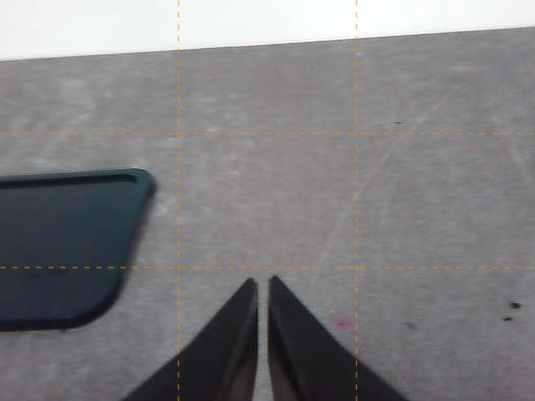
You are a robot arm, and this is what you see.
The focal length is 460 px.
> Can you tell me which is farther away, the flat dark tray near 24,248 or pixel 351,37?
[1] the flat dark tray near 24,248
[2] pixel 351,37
[2]
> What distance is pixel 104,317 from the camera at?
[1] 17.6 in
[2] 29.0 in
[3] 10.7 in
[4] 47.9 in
[3]
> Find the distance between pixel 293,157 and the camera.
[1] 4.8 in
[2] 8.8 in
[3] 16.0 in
[3]
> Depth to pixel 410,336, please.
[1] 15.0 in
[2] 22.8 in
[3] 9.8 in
[3]
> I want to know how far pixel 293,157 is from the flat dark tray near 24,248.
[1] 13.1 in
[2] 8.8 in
[2]
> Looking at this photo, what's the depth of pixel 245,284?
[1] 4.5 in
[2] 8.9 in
[1]
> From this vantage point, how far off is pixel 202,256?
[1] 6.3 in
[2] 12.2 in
[2]
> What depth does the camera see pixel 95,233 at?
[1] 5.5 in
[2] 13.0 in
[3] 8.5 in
[2]
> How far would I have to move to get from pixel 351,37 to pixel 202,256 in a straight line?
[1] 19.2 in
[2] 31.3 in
[1]
